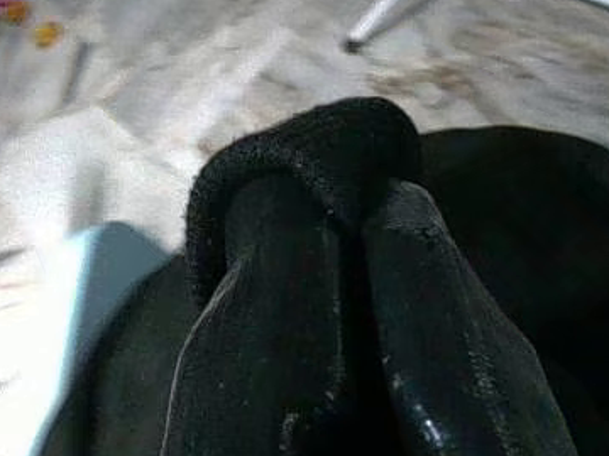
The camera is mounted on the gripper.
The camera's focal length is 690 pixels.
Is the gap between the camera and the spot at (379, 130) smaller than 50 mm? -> no
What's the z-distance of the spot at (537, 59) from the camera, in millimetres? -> It's about 1071 mm away.
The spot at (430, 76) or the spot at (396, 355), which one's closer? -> Closer: the spot at (396, 355)
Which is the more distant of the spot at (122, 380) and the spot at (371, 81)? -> The spot at (371, 81) is deeper.
